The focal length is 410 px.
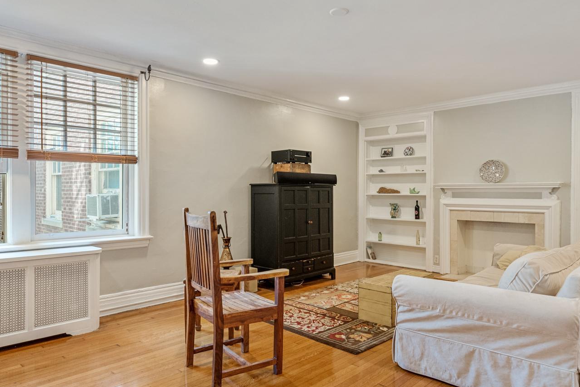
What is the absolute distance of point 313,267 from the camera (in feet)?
17.3

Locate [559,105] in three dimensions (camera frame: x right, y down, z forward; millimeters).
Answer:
(3270, -1066, 5032)

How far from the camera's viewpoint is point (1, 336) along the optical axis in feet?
9.90

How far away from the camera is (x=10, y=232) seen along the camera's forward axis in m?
3.43

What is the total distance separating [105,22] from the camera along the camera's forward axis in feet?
10.5

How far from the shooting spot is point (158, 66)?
14.2ft

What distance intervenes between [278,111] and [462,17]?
9.67 ft

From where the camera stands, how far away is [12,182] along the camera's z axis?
3.44 m

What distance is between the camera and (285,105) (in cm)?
575

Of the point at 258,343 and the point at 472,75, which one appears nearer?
the point at 258,343

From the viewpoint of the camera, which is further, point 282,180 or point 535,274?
point 282,180

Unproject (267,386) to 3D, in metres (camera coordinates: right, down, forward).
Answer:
(-0.15, 1.21, 2.56)

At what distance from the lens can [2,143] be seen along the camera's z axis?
11.0 feet

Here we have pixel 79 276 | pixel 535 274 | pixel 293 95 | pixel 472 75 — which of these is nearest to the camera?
pixel 535 274

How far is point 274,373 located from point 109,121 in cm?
288

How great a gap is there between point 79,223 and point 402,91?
4112mm

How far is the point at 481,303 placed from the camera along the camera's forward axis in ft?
7.90

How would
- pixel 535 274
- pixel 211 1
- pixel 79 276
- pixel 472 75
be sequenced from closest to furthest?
pixel 535 274 < pixel 211 1 < pixel 79 276 < pixel 472 75

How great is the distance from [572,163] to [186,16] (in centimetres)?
462

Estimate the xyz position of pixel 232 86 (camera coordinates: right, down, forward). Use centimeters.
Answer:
(-71, -132, 502)

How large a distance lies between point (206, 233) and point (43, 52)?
2.48m

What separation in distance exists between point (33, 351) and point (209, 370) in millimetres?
1417

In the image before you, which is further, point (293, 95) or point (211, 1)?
point (293, 95)
